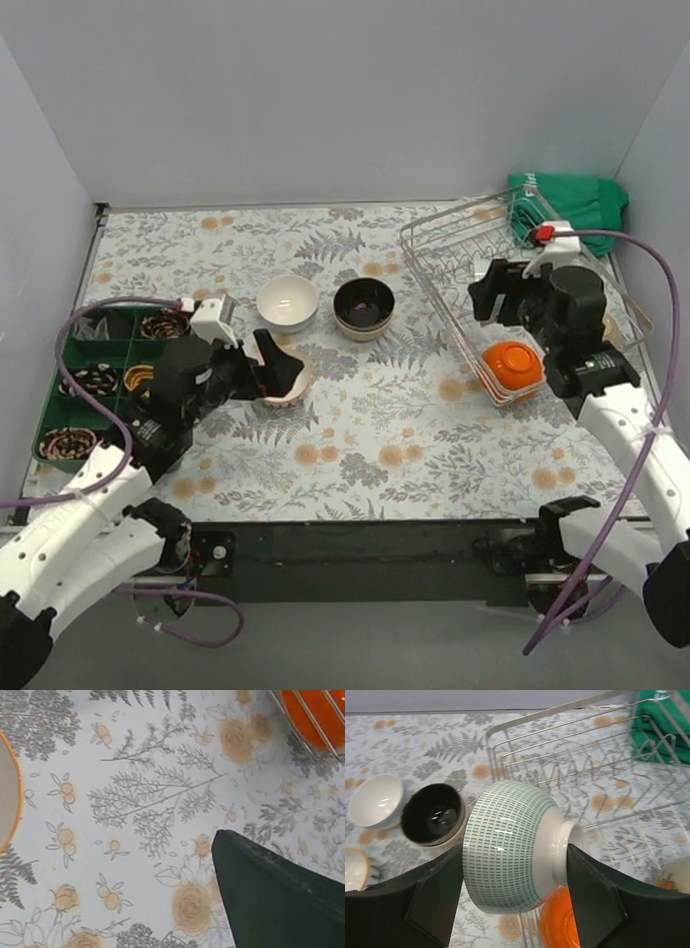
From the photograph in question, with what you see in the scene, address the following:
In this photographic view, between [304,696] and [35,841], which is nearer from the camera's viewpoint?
[35,841]

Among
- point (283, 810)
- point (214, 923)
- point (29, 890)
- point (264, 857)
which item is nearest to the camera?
point (264, 857)

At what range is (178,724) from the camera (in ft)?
1.397

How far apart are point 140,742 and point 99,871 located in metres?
0.117

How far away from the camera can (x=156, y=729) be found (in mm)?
409

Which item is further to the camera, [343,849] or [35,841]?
[343,849]

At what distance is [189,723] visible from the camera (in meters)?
0.435

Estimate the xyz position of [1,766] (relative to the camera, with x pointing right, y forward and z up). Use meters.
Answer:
(-0.104, 0.271, 0.032)

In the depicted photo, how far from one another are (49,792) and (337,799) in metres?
0.350

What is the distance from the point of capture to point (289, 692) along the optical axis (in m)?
0.469

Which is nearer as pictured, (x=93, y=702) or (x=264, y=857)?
(x=264, y=857)

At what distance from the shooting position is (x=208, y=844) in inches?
16.68

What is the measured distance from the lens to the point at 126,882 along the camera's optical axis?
14.34 inches

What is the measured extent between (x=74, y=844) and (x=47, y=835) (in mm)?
22

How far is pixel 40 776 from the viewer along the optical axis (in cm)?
33.1

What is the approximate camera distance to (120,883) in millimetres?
361

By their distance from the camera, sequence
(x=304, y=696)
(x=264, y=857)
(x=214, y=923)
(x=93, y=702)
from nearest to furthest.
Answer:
(x=264, y=857) < (x=93, y=702) < (x=214, y=923) < (x=304, y=696)

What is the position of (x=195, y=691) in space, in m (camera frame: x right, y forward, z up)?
(0.021, 0.447, 0.121)

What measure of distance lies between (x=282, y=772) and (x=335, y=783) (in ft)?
0.282

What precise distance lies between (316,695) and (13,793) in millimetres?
313

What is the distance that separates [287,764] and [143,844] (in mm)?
209

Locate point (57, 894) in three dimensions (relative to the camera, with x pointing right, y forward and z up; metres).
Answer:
(-0.081, 0.326, -0.054)

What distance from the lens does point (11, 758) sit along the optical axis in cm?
26.5
